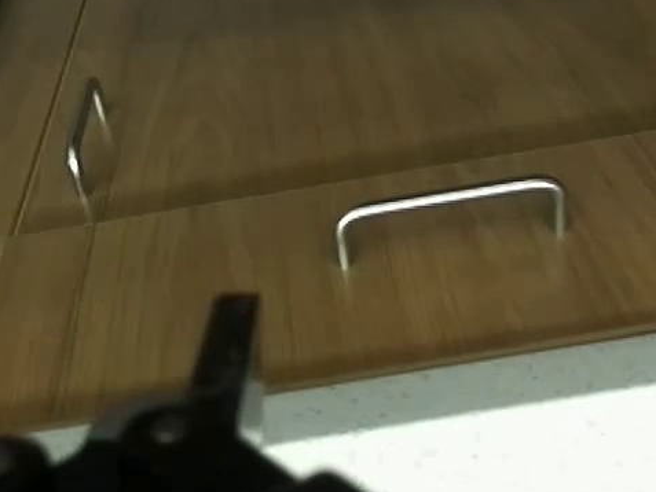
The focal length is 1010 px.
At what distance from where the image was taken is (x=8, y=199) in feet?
1.91

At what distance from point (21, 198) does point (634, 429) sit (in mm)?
367

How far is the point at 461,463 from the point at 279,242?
0.16 metres

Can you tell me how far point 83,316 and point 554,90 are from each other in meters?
0.30

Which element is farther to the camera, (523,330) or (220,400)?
(523,330)

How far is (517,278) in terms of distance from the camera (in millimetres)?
449

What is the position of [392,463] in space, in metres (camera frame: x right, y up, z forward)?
(0.024, -0.082, 0.385)

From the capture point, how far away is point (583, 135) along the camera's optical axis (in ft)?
1.80

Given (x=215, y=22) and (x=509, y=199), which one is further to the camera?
(x=215, y=22)

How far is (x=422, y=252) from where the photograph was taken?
1.566ft

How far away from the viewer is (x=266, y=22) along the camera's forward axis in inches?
29.59

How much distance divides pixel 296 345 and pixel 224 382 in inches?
12.15

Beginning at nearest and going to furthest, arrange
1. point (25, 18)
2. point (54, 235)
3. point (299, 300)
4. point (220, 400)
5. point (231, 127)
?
1. point (220, 400)
2. point (299, 300)
3. point (54, 235)
4. point (231, 127)
5. point (25, 18)

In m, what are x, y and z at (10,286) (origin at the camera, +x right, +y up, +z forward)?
(-0.159, -0.020, 0.507)

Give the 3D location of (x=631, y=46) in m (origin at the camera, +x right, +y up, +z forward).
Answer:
(0.190, 0.126, 0.627)

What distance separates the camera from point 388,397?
0.39 m

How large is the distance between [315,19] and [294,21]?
0.66 inches

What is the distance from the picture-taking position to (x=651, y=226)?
464mm

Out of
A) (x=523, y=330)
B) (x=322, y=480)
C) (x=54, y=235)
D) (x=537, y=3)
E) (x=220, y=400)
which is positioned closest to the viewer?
(x=322, y=480)

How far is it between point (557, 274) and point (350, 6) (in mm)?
371

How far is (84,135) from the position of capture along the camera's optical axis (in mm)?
637

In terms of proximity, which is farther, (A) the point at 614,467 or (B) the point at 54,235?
(B) the point at 54,235

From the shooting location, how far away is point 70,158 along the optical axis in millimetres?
574
